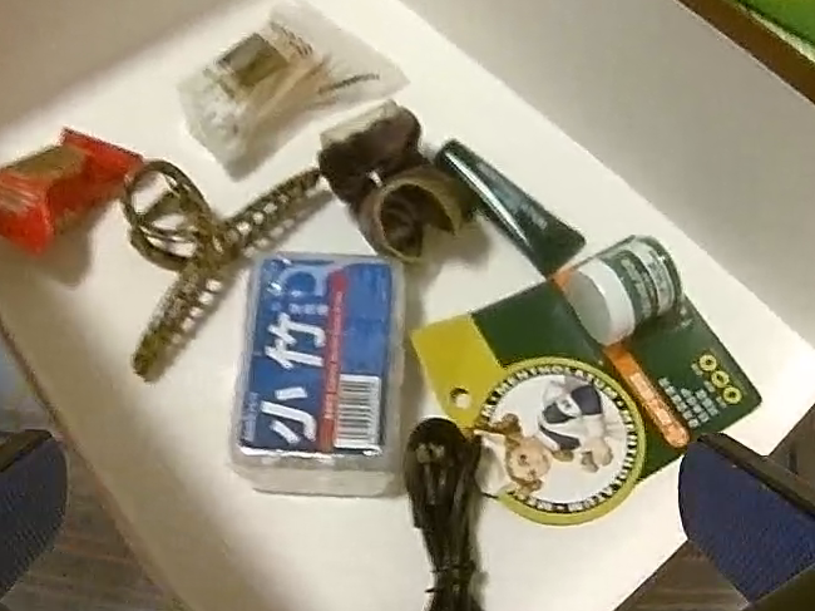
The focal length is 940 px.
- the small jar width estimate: 1.6in
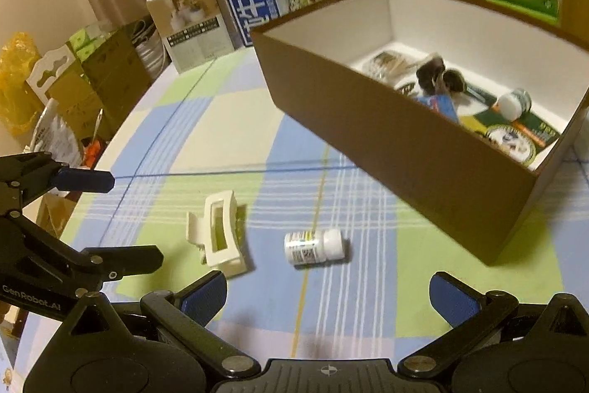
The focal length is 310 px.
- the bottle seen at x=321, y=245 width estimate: 1.1in
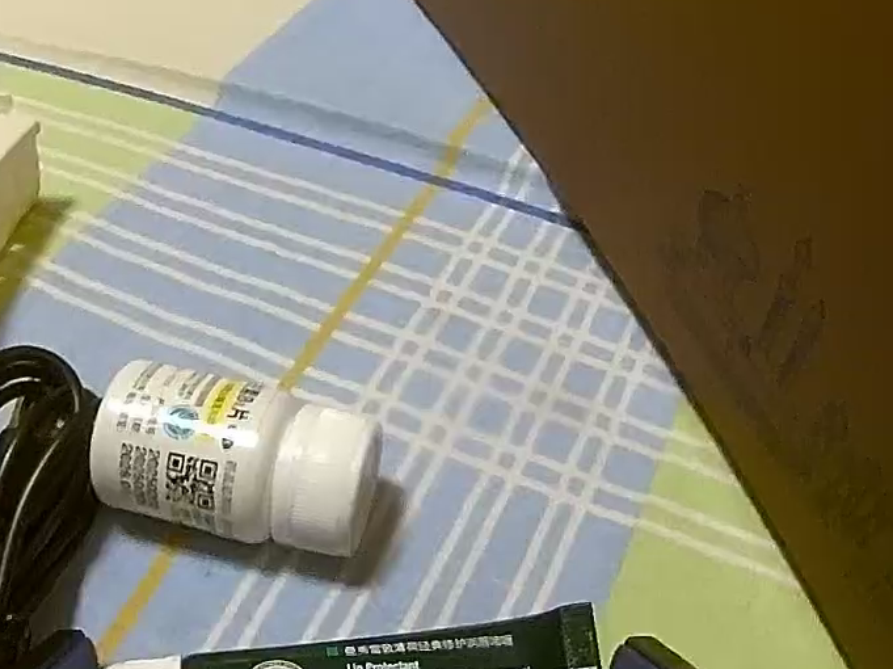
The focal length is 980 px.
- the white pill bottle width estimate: 1.1in
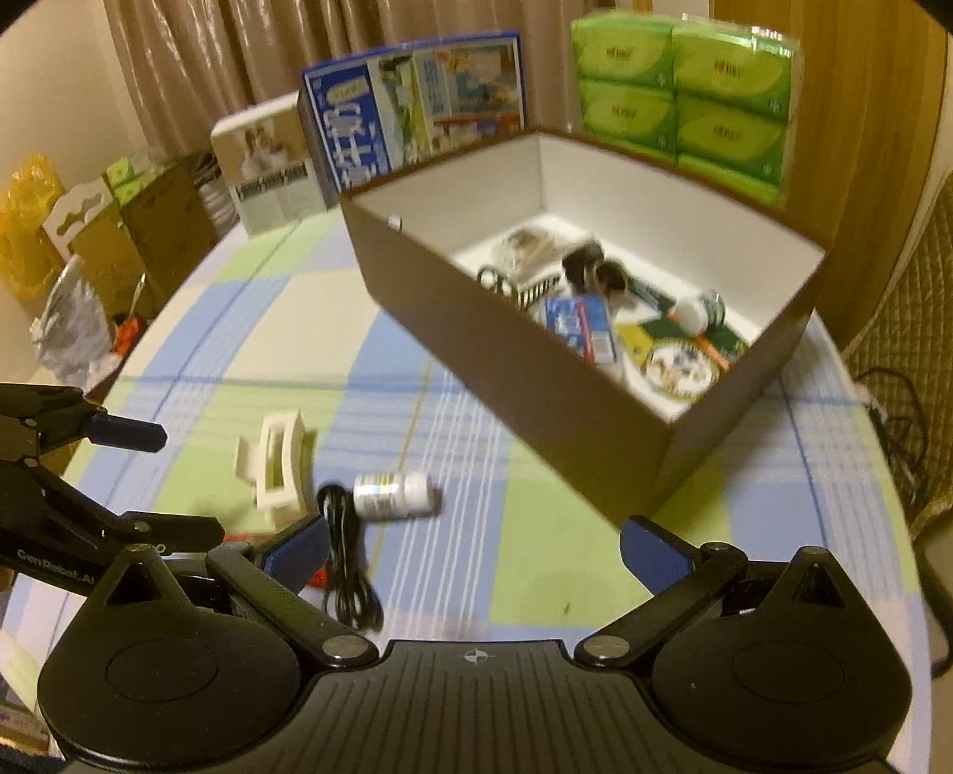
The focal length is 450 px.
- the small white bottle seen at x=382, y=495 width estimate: 1.2in
